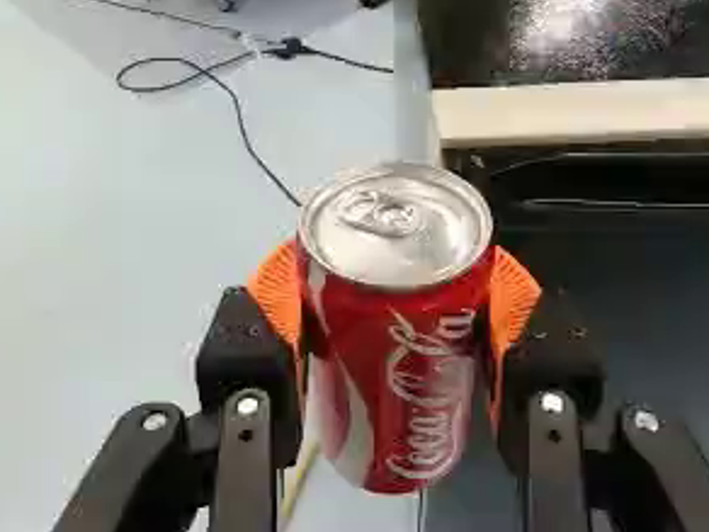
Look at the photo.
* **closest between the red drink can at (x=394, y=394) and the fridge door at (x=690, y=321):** red drink can
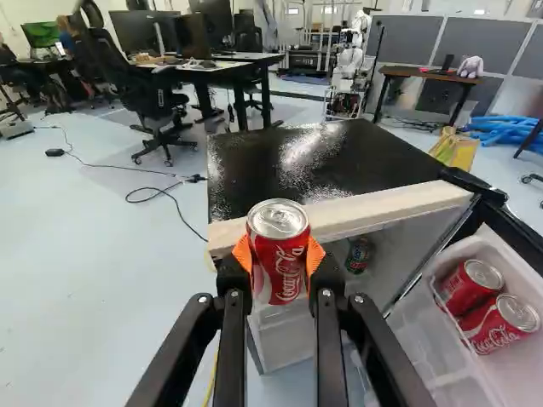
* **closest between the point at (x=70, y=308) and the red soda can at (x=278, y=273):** red soda can at (x=278, y=273)
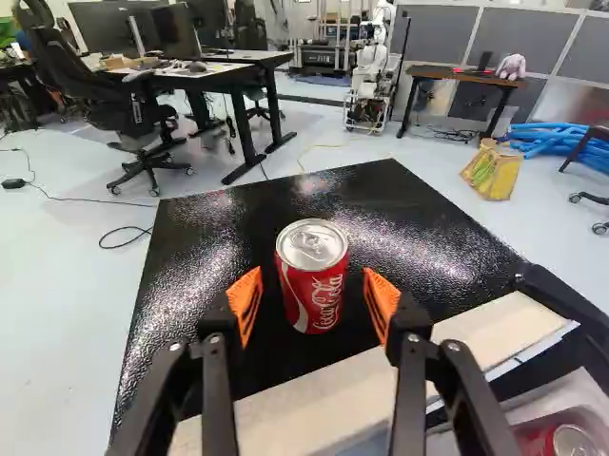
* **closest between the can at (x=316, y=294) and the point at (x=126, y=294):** can at (x=316, y=294)
